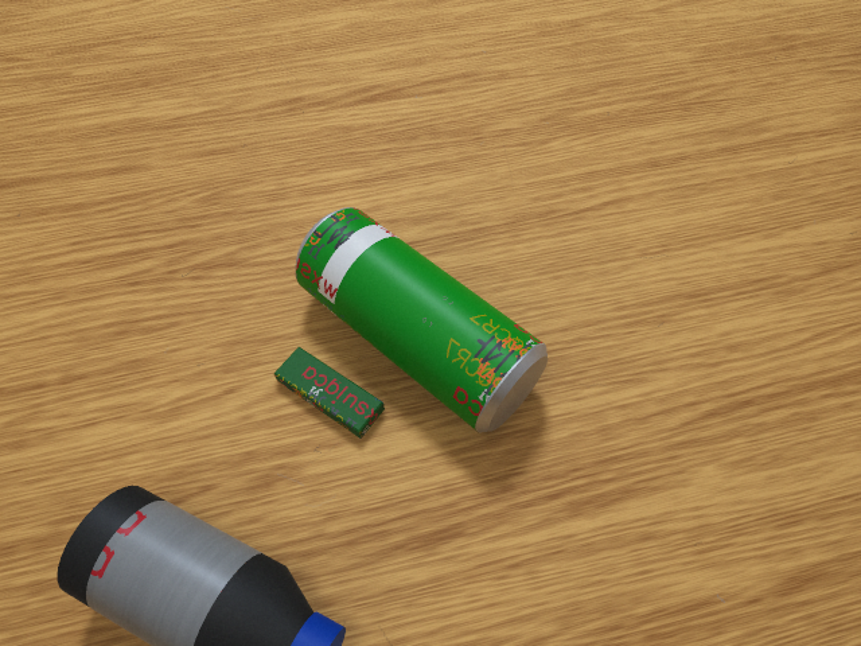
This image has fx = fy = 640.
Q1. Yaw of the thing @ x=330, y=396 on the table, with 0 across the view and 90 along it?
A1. 35°

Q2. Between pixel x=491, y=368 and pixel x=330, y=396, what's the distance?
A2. 3.5 inches

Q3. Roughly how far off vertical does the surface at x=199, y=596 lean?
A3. 88°

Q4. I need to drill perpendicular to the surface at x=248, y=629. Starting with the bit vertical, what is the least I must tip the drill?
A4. 28°

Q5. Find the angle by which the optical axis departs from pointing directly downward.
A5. 31°

